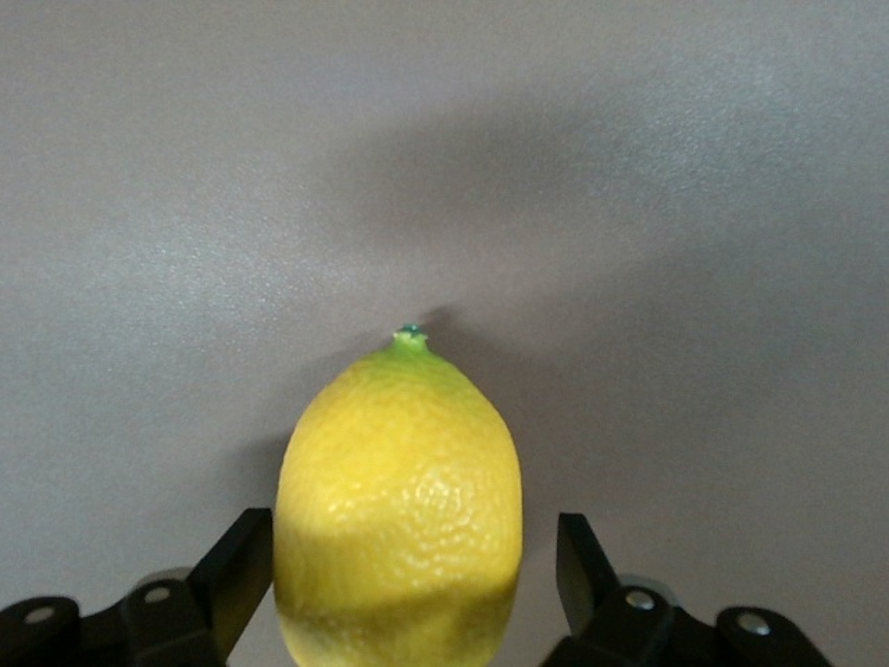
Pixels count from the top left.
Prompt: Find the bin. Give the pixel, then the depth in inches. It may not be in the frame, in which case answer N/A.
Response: N/A

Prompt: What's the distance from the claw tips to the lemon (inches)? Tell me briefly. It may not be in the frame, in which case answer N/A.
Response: Roughly 2.4 inches.

